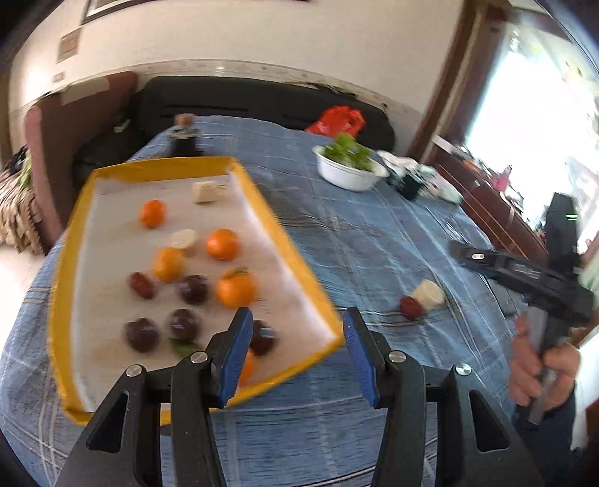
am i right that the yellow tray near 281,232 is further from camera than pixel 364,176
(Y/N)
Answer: N.
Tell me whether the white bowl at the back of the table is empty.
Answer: No
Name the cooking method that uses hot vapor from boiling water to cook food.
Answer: Steaming
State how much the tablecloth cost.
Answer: Can't tell from the photo
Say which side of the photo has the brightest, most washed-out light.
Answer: The right side
